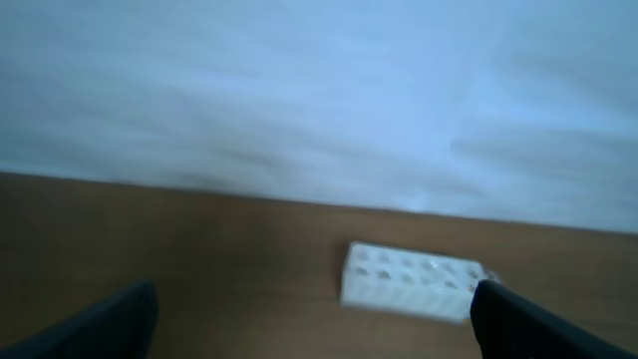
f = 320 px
Q1. Out of the spot at x=424, y=202 and the spot at x=388, y=310, which one is the farther away?
A1. spot at x=424, y=202

Q2. Out of the spot at x=580, y=57 and the spot at x=429, y=238, which one is the farther away?
A2. spot at x=429, y=238

Q3. Out of the spot at x=204, y=273 and the spot at x=451, y=285, which one is the farther away?
A3. spot at x=204, y=273

